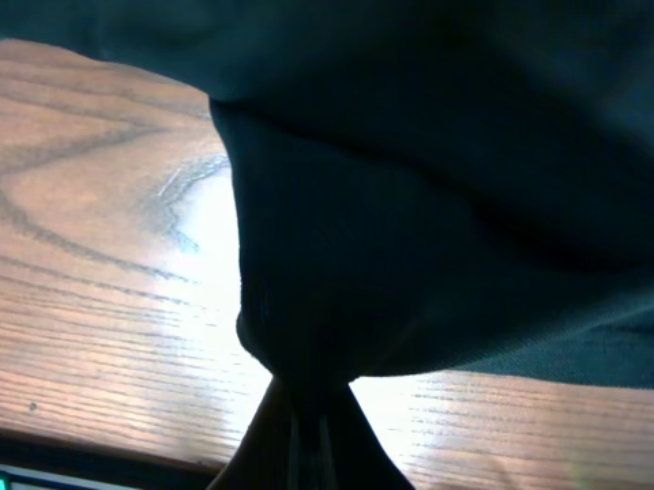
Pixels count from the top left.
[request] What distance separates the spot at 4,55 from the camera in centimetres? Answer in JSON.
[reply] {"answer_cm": 19.8}
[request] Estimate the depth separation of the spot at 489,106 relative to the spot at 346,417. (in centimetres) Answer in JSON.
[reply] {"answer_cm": 10.7}
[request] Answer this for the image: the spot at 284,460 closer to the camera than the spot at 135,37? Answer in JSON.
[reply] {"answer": true}
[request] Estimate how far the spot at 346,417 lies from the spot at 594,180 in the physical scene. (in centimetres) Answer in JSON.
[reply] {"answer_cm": 16.5}
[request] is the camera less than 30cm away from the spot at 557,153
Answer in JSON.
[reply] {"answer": true}
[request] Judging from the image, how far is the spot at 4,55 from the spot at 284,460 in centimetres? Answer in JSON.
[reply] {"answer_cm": 23.0}
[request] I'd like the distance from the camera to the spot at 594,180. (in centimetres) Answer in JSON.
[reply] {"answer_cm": 18.7}
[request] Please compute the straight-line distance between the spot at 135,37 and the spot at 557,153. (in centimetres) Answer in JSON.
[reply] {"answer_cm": 18.1}
